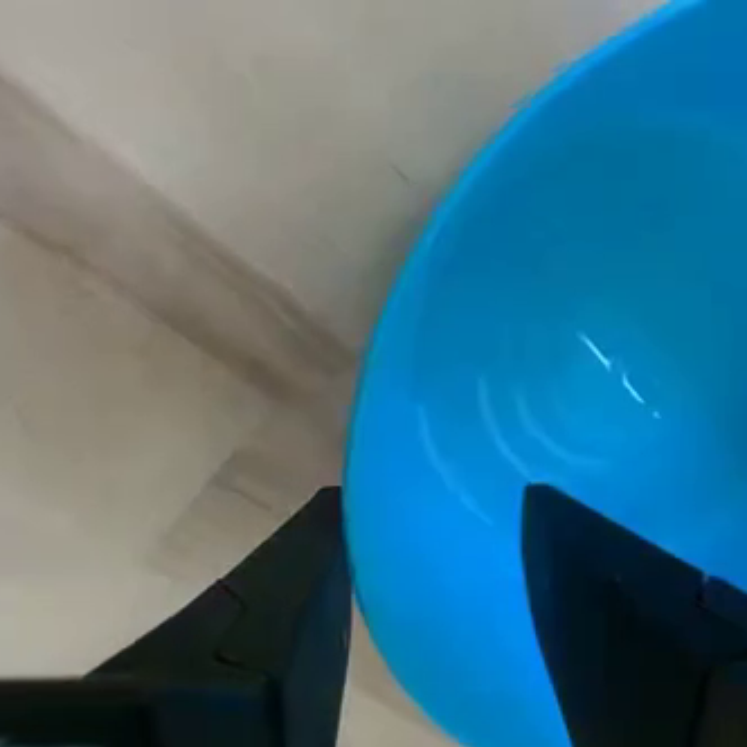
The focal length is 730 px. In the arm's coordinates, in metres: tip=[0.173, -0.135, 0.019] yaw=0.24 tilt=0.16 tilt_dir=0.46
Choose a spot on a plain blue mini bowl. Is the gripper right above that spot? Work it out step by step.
Plain blue mini bowl: at (743, 325)
Going straight down, the gripper lands at: (425, 468)
Offset right in the picture ≈ 0.065 m
Offset up in the picture ≈ 0.022 m
Picture right, in the arm's axes = (cos(yaw), sin(yaw)) = (cos(0.24), sin(0.24)) = (0.971, 0.238)
Picture up, in the arm's axes = (-sin(yaw), cos(yaw)) = (-0.238, 0.971)
Move = offset right · picture right + offset up · picture up = 0.065 · (0.971, 0.238) + 0.022 · (-0.238, 0.971) = (0.058, 0.037) m
New position = tip + move = (0.173, -0.135) + (0.058, 0.037) = (0.231, -0.098) m
Distance to move = √(0.058² + 0.037²) = 0.069 m
Lined up (within 0.02 m)? 0.069 ≥ 0.02, so no
